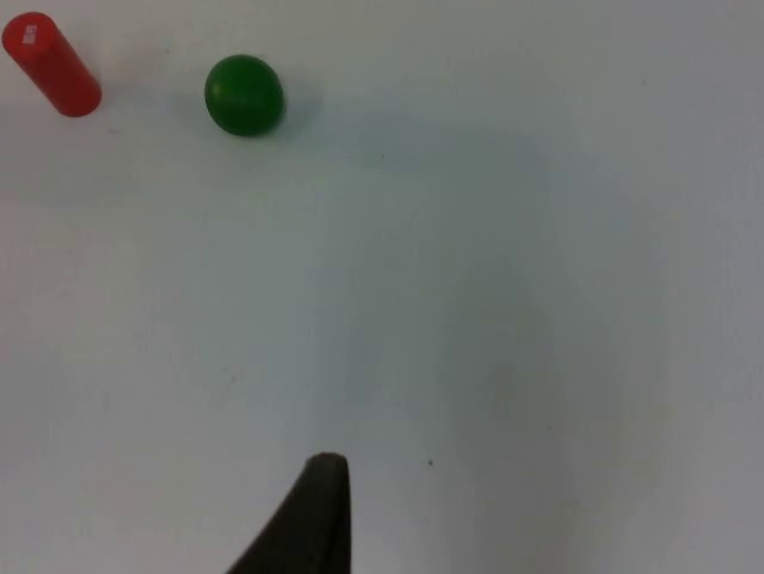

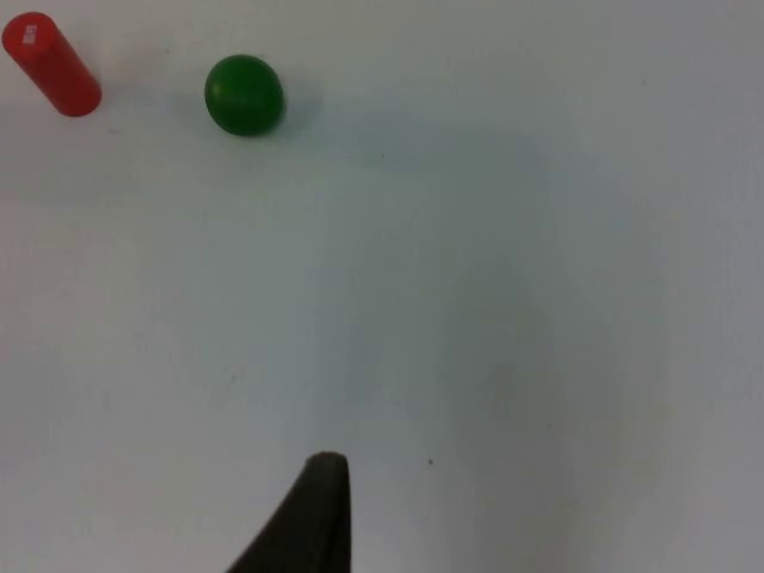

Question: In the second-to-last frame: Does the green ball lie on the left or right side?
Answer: left

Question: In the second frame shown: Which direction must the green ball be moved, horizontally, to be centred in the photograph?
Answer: right

